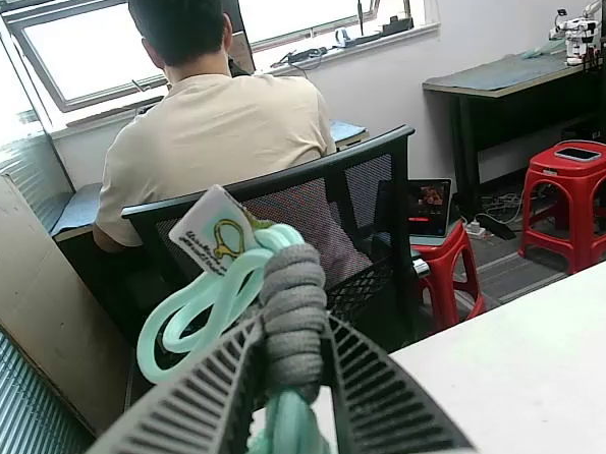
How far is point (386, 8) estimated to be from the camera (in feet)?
7.434

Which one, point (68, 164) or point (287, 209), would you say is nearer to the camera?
point (287, 209)

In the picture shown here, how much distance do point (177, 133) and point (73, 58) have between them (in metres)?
1.458

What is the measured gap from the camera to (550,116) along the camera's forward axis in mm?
2342

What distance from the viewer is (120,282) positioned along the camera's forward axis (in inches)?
66.74

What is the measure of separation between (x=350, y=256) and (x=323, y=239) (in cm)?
7.1

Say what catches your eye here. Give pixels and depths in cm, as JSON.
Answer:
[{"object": "paper tag", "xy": [217, 235], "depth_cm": 16.0}]

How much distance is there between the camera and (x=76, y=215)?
1.674 metres

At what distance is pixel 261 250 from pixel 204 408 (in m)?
0.066

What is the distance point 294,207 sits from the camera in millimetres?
779

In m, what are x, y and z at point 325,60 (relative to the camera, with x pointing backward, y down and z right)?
(-2.175, -0.781, 0.105)

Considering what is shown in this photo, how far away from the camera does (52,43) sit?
1.959 m

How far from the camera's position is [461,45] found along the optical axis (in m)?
2.306

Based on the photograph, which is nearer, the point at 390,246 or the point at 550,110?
the point at 390,246

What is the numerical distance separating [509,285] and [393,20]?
53.85 inches

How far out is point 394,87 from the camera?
7.506 ft

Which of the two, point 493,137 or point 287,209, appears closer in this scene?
point 287,209

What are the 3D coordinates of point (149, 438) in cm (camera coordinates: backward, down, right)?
(-8.5, 3.9, -2.9)
